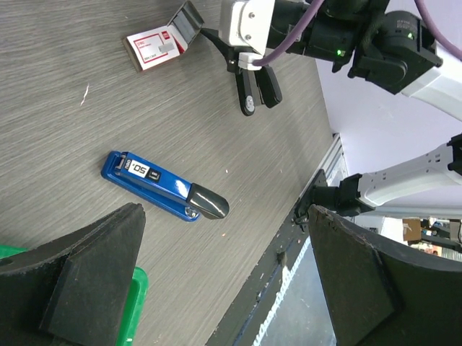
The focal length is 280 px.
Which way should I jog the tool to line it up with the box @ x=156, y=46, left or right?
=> Left.
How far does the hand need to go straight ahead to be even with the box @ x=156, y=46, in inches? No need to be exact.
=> Approx. 10 in.
